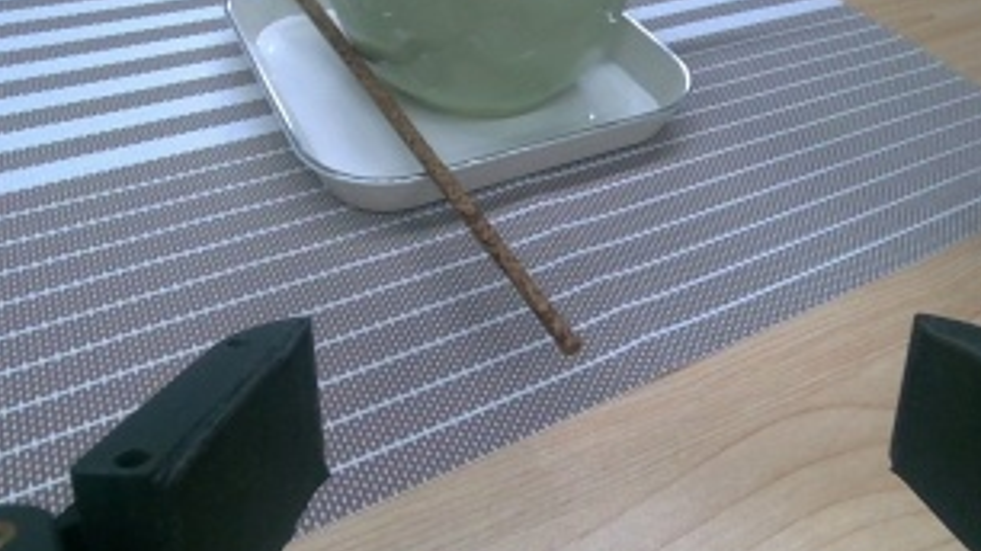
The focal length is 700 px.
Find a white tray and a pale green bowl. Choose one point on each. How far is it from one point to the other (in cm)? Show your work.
White tray: pixel (309, 97), depth ≈ 26.3 cm
Pale green bowl: pixel (479, 33), depth ≈ 21.6 cm
Gap in the image plane ≈ 6.8 cm
Depth gap = 26.3 − 21.6 = 4.7 cm
Total distance = √(gap in the image plane² + depth gap²) = √(6.8² + 4.7²) = 8.3 cm
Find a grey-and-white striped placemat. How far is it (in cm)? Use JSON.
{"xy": [94, 219], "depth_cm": 21.7}
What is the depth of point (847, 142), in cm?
28.0
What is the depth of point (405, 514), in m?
0.165
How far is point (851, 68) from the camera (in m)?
0.317
